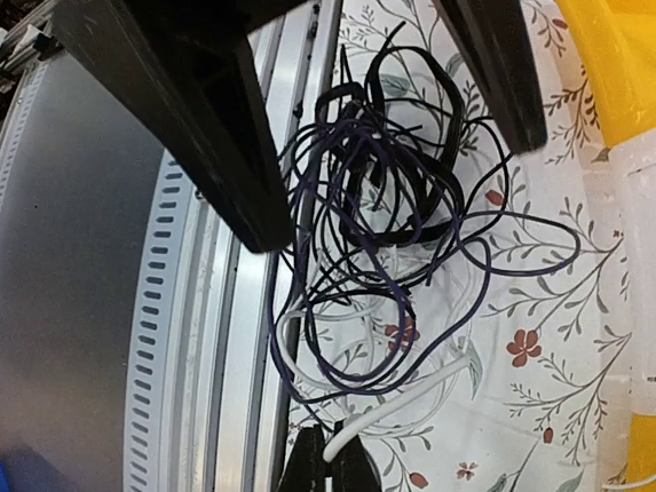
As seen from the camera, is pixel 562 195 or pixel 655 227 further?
pixel 562 195

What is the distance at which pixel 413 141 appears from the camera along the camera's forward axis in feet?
0.699

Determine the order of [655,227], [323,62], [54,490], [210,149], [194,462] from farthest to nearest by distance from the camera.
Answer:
[54,490] → [323,62] → [194,462] → [655,227] → [210,149]

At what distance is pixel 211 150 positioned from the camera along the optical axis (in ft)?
0.246

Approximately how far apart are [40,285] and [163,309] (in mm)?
189

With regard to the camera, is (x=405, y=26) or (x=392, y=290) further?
(x=405, y=26)

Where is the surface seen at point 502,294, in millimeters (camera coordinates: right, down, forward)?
(87, 24, 181)

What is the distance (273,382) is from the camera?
0.215 m

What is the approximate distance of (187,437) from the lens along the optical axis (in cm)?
22.6

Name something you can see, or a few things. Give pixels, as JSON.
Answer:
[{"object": "white cable", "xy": [397, 401]}]

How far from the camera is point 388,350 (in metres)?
0.196

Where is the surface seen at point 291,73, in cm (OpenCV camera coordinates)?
(-2.5, -12.0, 25.4)

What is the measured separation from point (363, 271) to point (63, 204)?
0.312m

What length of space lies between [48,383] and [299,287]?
282 millimetres

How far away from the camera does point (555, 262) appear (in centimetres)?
17.4

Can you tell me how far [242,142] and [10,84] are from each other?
774 mm

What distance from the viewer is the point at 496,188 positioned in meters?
0.192

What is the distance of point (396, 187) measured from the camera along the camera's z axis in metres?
0.211
